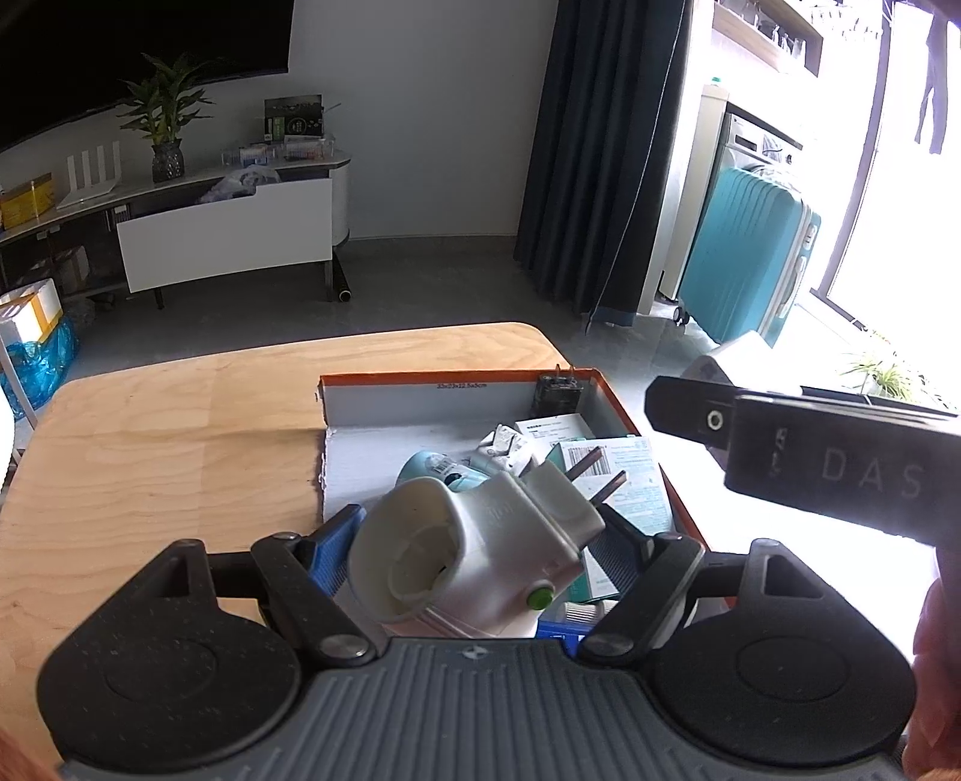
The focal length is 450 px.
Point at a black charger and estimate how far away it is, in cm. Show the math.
Pixel: (556, 390)
Opposite edges: (533, 396), (580, 396)
Size in pixels = 580 - 533 = 47 px
True size: about 3.7 cm
Distance = focal length * true size / size in pixels = 450 * 3.7 / 47 = 35.4 cm
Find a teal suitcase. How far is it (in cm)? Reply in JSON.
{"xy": [745, 252], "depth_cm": 109.1}
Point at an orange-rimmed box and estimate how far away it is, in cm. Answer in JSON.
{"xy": [421, 381], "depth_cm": 32.8}
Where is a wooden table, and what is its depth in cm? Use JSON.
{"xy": [181, 432], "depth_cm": 30.8}
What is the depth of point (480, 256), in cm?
161.7
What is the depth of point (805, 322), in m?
1.836
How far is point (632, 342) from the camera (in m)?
1.291
